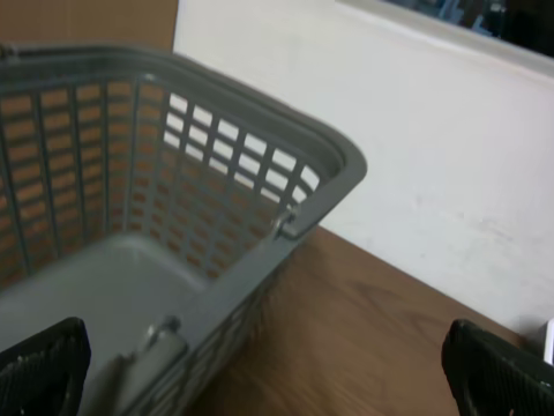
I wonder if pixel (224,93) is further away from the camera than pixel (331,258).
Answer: no
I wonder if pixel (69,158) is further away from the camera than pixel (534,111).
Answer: no
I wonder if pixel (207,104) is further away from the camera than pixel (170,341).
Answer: yes
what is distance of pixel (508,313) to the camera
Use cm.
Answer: 61.7 centimetres
